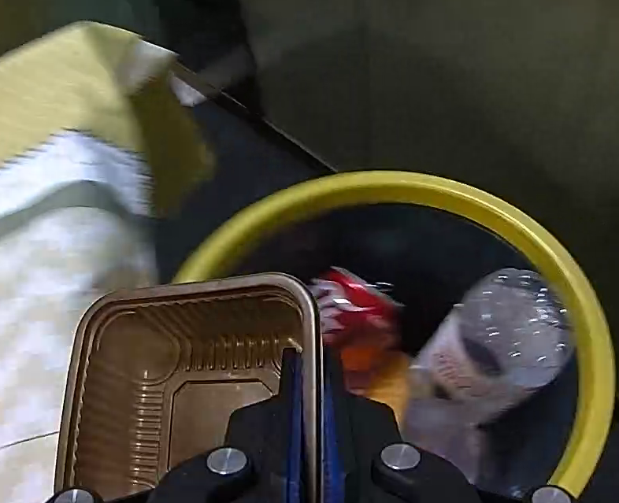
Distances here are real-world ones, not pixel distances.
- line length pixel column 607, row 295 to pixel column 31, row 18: 1888mm
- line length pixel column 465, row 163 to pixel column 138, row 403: 731mm
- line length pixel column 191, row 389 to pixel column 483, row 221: 206mm
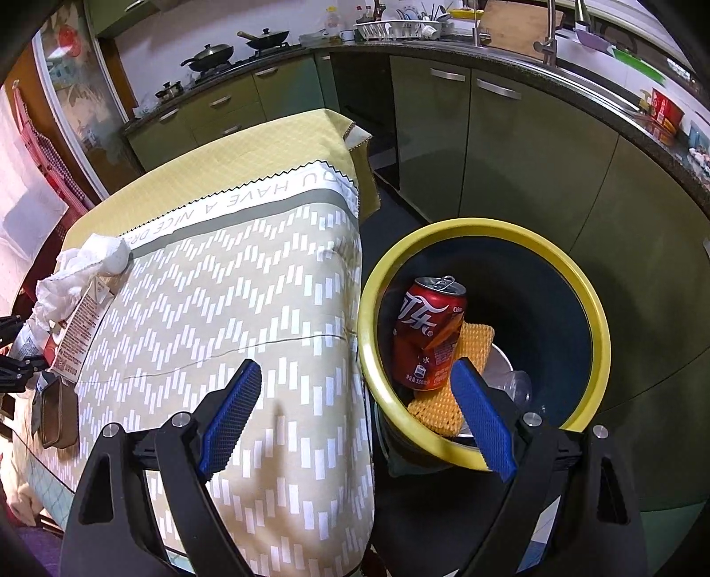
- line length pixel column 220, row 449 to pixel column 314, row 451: 64mm
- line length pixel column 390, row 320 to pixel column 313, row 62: 1790mm
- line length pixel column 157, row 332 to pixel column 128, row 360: 40mm
